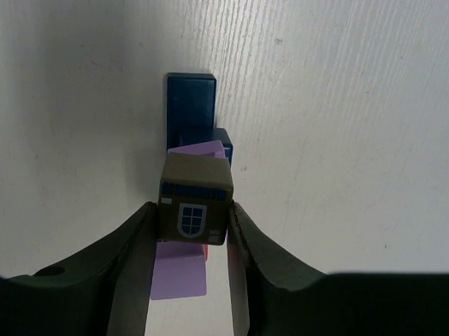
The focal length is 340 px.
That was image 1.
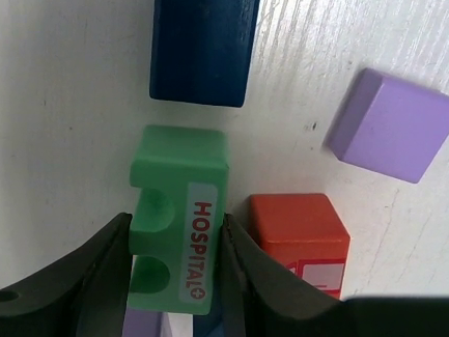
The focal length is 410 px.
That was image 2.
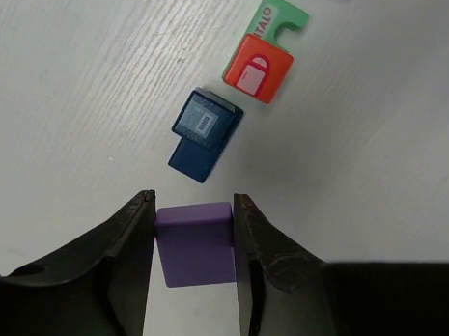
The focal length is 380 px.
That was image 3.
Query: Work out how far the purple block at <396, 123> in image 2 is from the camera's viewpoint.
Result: 5.3 inches
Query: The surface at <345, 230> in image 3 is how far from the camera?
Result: 11.7 inches
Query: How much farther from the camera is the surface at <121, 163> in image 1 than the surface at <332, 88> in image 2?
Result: 3.5 inches
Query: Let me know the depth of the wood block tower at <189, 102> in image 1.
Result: 8.1 inches
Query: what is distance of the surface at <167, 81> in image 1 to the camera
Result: 7.9 inches
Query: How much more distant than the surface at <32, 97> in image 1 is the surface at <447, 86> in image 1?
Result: 1.6 inches
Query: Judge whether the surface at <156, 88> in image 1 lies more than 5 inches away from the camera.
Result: Yes
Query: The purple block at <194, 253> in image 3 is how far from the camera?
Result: 5.8 inches
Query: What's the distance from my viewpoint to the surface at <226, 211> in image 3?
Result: 5.7 inches
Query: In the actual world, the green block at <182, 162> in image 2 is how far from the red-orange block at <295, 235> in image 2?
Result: 1.8 inches
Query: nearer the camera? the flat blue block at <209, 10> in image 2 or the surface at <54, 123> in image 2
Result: The flat blue block at <209, 10> in image 2
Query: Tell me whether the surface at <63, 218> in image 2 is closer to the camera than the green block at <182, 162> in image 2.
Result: No
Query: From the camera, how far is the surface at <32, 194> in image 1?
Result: 9.1 inches
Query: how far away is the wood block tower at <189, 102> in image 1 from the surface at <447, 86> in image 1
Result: 7.2 inches
